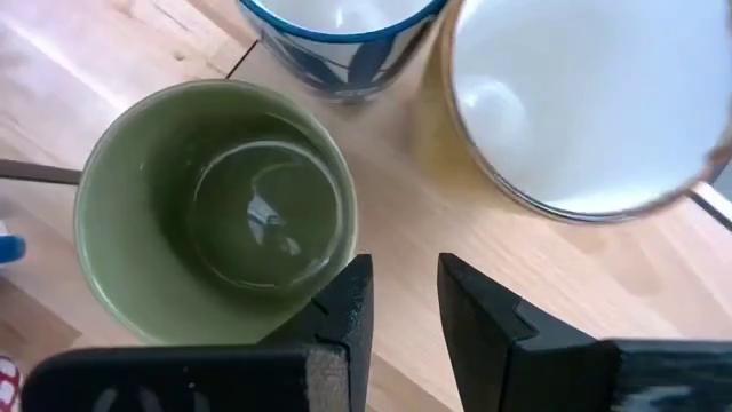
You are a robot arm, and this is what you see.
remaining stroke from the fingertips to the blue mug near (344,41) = 2.4 cm
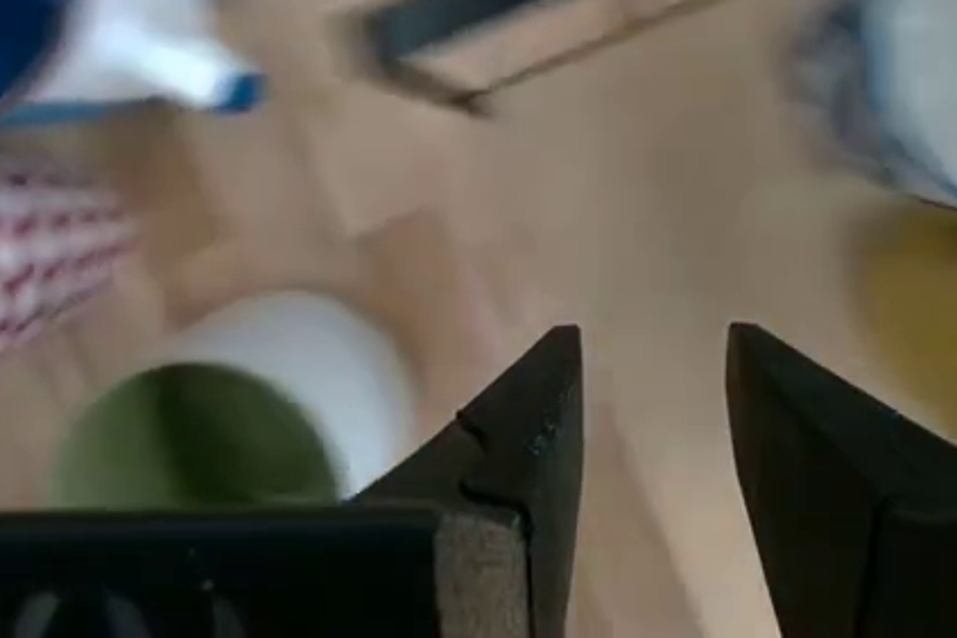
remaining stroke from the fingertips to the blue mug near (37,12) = 17.6 cm
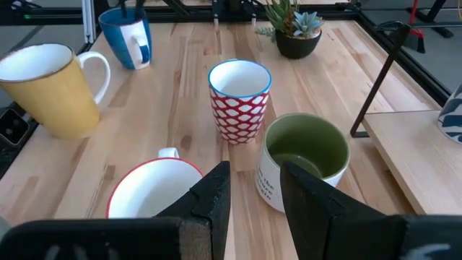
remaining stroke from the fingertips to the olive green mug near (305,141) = 19.5 cm
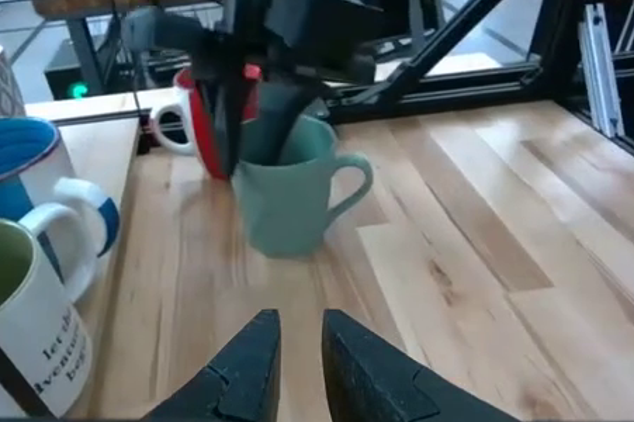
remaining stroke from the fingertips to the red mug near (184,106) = 37.5 cm
